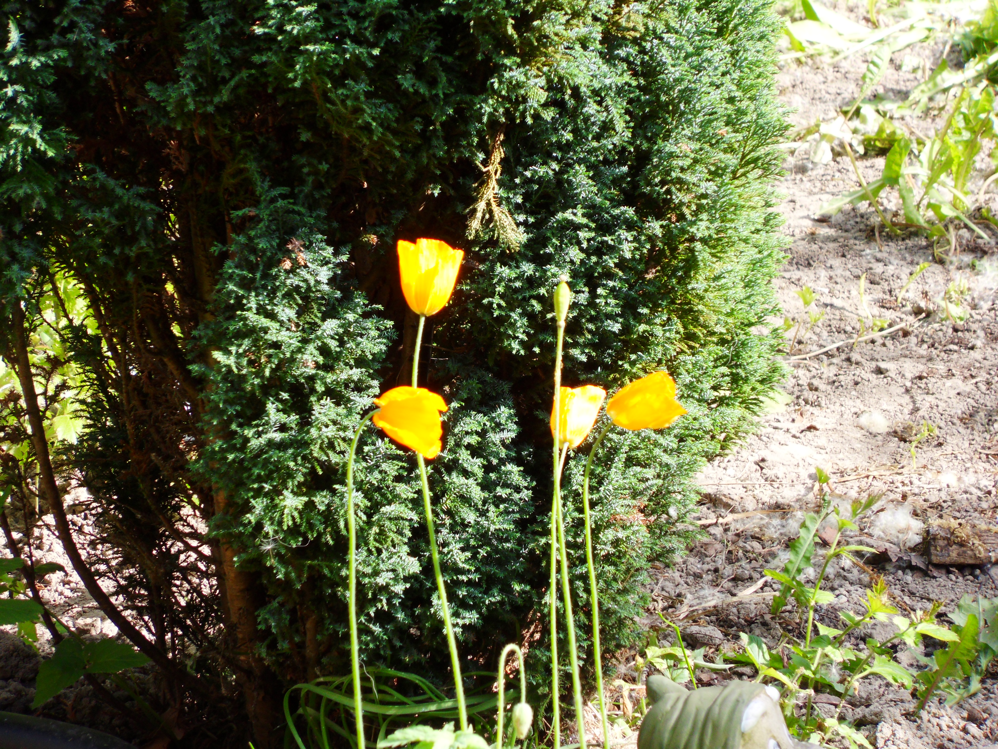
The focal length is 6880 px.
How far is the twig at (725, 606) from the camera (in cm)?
415.0
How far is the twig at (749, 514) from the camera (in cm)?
432.0
